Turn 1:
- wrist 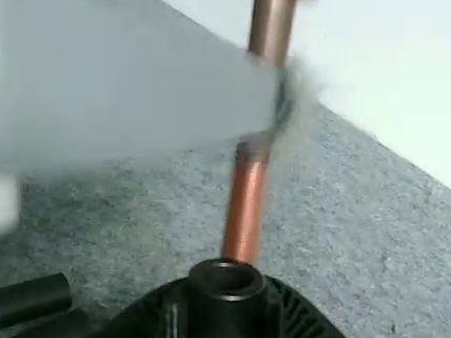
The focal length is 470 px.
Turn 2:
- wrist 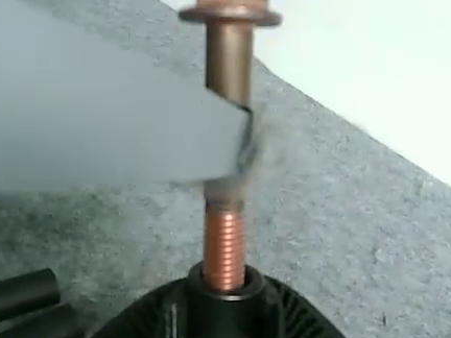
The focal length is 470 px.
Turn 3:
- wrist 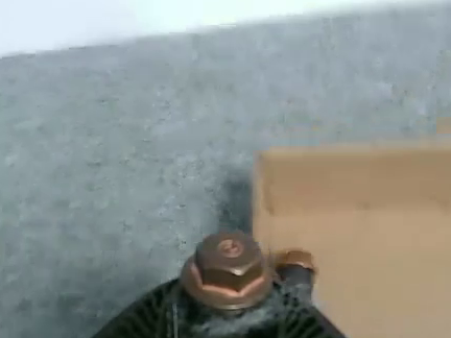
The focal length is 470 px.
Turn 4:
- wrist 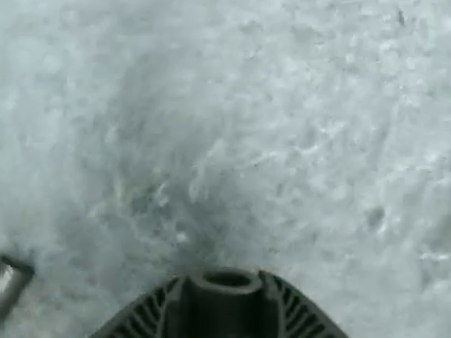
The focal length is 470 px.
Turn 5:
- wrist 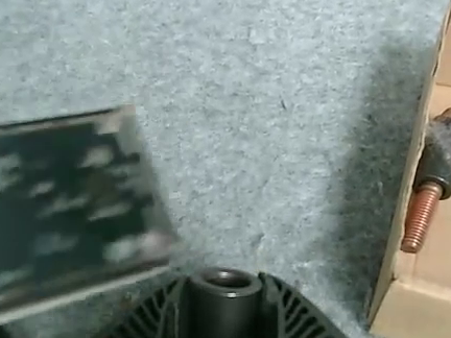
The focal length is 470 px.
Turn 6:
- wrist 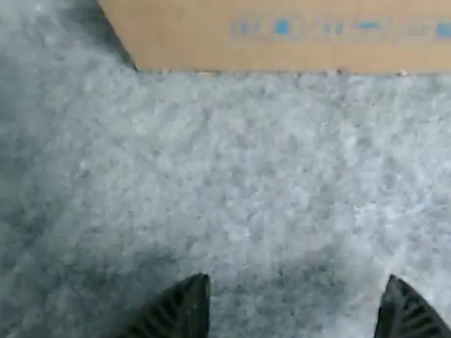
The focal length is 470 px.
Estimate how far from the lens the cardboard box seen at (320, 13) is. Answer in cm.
~11.8 centimetres
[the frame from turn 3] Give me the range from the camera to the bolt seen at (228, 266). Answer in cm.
~10.2 centimetres
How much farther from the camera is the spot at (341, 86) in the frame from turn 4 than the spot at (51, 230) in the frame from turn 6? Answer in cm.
4.6 centimetres
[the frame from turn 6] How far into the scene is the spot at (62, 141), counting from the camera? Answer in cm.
~14.9 centimetres
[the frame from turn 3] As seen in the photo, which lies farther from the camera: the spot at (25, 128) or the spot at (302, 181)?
the spot at (25, 128)
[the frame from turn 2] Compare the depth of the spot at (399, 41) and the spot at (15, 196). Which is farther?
the spot at (399, 41)
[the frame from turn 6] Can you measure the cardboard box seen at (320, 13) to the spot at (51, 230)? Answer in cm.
~9.7 centimetres
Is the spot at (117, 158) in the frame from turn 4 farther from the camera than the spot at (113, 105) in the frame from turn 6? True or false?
true
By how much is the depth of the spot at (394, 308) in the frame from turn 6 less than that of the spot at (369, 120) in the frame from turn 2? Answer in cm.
35.6 centimetres
